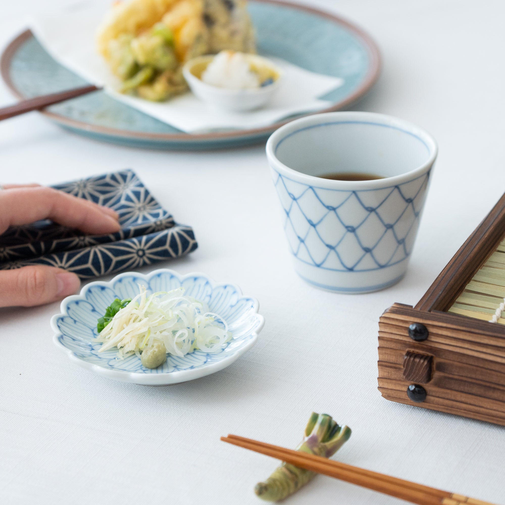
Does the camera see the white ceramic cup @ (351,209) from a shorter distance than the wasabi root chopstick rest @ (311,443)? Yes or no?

no

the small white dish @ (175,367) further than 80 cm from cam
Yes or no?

no

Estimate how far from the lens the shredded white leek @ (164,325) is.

approximately 40.8 cm

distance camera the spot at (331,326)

approximately 44.0 cm

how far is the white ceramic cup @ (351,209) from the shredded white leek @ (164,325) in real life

approximately 10.0 cm

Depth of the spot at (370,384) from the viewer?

approximately 40.2 cm

